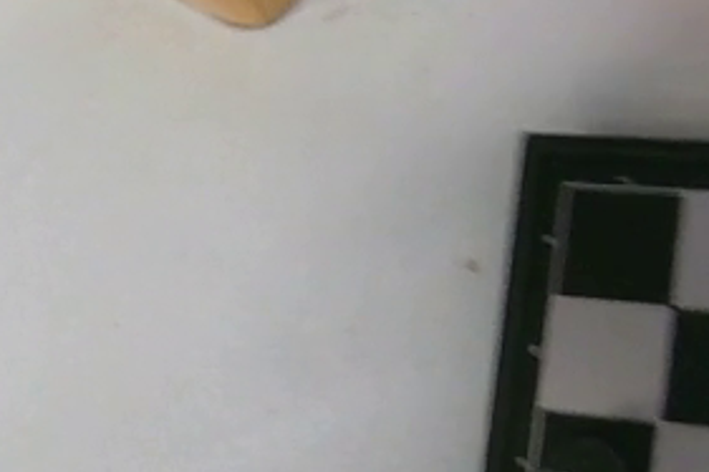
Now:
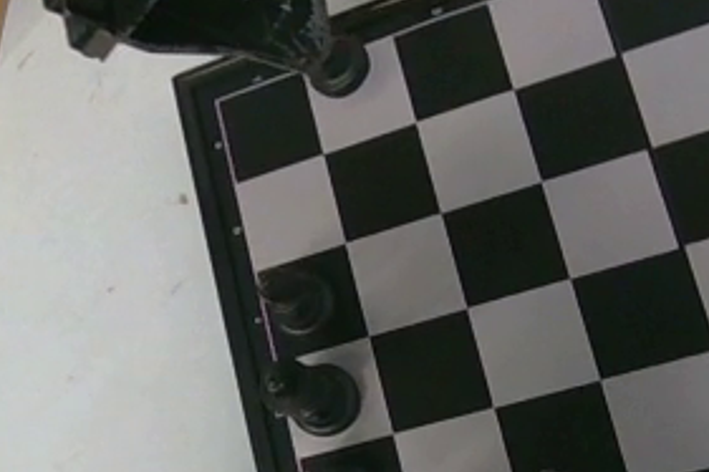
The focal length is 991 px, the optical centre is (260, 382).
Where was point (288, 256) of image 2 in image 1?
[584, 409]
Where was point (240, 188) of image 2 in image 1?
[557, 301]
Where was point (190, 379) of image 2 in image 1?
out of view
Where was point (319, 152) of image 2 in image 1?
[667, 301]
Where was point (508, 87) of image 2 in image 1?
out of view
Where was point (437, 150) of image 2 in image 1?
out of view
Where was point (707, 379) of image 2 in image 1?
out of view
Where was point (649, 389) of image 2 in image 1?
out of view
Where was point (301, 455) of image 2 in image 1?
out of view
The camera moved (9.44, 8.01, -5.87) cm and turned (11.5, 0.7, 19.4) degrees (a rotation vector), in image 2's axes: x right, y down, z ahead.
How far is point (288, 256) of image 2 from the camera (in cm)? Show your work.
Match in image 1: (584, 409)
Lens distortion: small
Without the rotation = (584, 409) rotated by (-11.5, -0.7, -19.4) degrees = (600, 497)
Disparity in x = 600 - 288 = 312 px
Pixels from centre = 600 - 260 = 340 px
Depth = (focal length * move right - pixels from centre * move ahead) / disparity = (991 * 9.44 - 340 * (-5.87)) / 312 = (9355.04 - (-1995.8)) / 312 = 11350.84 / 312 = 36.4 cm
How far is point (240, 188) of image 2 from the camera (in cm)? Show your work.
Match in image 1: (557, 301)
Lens distortion: small
Without the rotation = (557, 301) rotated by (-11.5, -0.7, -19.4) degrees = (532, 405)
Disparity in x = 532 - 240 = 292 px
Pixels from centre = 532 - 260 = 272 px
Depth = (focal length * move right - pixels from centre * move ahead) / disparity = (991 * 9.44 - 272 * (-5.87)) / 292 = (9355.04 - (-1596.64)) / 292 = 10951.68 / 292 = 37.5 cm
